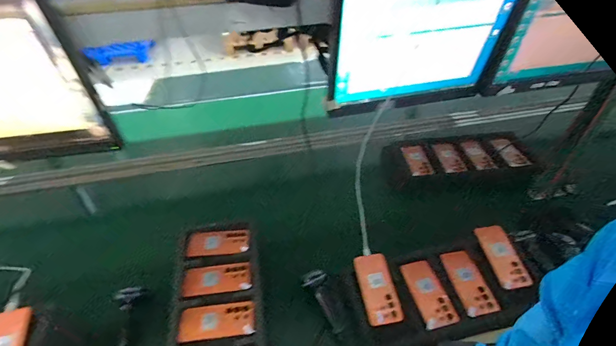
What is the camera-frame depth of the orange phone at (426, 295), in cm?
78.9
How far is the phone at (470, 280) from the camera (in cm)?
80.1
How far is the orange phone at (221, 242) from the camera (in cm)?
96.9
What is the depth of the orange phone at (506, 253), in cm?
82.8
